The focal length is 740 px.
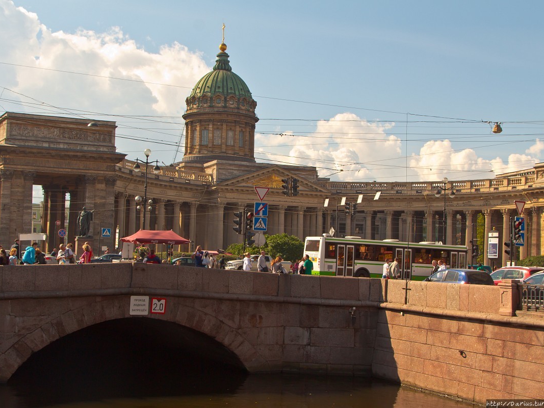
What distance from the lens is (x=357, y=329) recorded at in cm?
2386

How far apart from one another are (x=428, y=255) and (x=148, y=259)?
20689 millimetres

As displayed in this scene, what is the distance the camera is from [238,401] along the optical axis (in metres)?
20.6

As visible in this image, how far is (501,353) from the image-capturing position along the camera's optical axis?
19.0m

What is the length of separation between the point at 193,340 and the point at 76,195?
136 ft

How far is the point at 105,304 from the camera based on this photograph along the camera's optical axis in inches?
840

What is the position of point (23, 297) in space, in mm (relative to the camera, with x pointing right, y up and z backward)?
(-6663, -2506, -19848)

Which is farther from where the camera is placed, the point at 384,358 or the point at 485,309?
the point at 384,358

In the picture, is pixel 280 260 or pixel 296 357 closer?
pixel 296 357

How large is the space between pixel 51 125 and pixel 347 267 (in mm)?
28580

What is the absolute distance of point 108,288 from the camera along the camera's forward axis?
21.2 m

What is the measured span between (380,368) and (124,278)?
8.50 m

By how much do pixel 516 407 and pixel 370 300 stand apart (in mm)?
6763

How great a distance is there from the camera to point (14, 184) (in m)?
56.1

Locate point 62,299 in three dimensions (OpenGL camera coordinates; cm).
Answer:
(-580, -264, -2059)

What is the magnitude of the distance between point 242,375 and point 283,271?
5.61 meters

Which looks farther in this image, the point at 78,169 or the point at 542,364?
the point at 78,169

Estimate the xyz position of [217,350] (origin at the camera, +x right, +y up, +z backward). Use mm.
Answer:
(-1823, -4943, -25035)

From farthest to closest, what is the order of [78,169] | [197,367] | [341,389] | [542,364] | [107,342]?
1. [78,169]
2. [107,342]
3. [197,367]
4. [341,389]
5. [542,364]

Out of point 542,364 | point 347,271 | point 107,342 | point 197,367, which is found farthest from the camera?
point 347,271

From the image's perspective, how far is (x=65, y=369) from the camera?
2545 cm

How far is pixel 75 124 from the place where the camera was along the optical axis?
190 ft

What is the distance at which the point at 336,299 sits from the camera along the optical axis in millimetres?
23764
